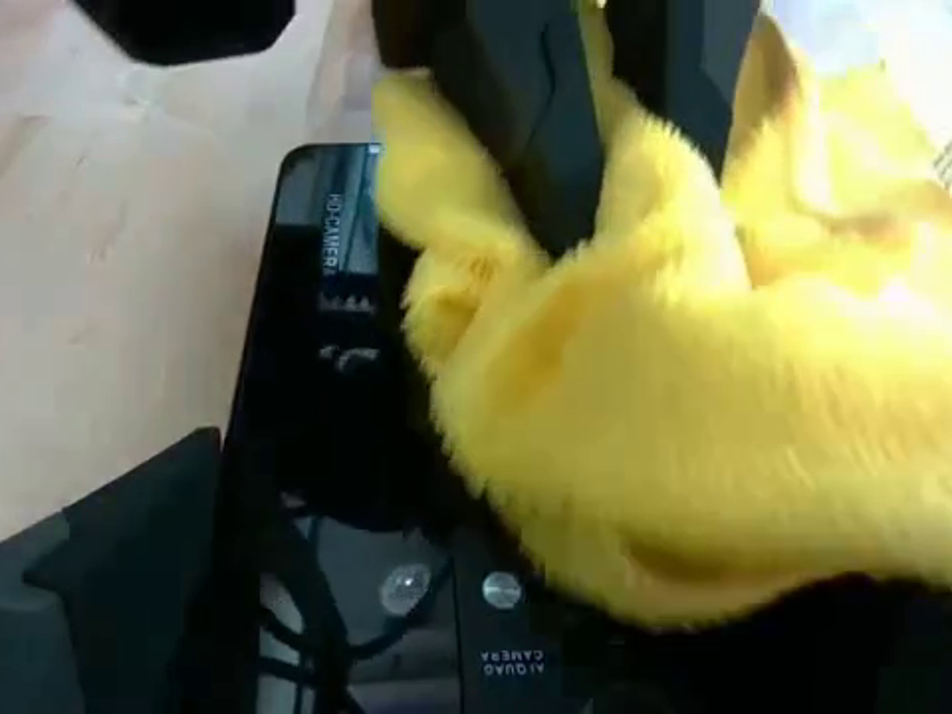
For a straight-on approach to the flat black phone at [334, 357], what lateral and vertical repositioning does the gripper need first? [inches] Use signs: + is left and up.
=> +0.9, +0.5
Report the distance the flat black phone at [334, 357] lies ahead of the fingertips along the gripper's heading. [inches]
=> 0.6
